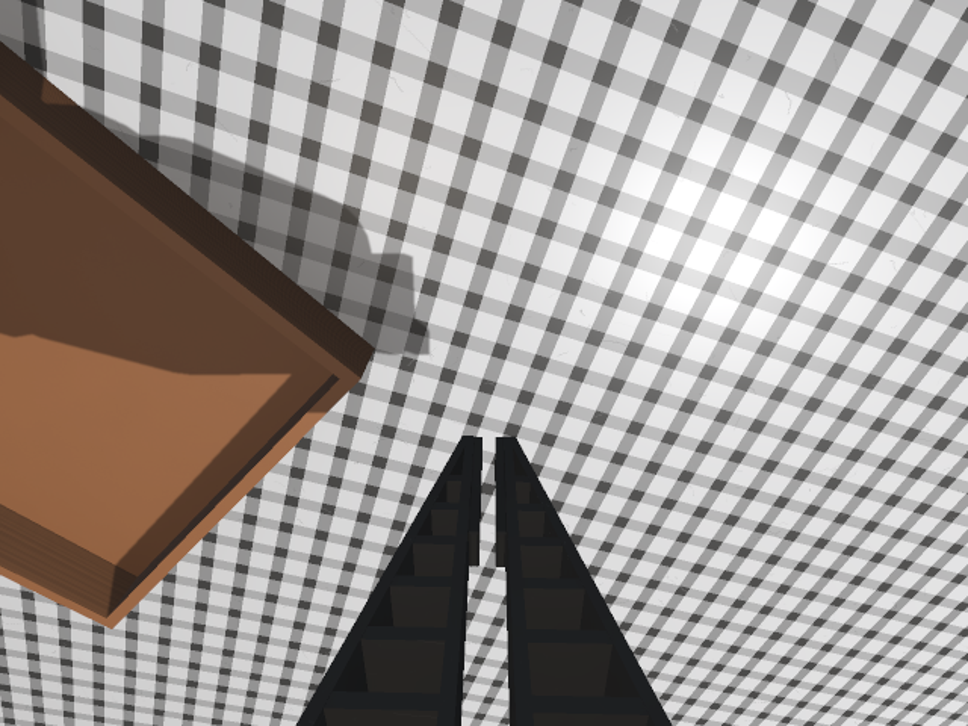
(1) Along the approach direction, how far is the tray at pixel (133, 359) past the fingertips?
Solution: 44 millimetres.
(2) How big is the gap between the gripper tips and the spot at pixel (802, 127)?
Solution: 130 millimetres.
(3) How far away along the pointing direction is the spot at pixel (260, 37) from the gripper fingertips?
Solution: 47 millimetres.
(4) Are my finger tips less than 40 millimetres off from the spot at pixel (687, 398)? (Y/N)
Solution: N.
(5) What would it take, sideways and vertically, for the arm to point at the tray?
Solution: 122 millimetres left, 6 millimetres up.
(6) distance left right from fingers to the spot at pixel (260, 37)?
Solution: 62 millimetres left.
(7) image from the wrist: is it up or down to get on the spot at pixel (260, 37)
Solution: Up.
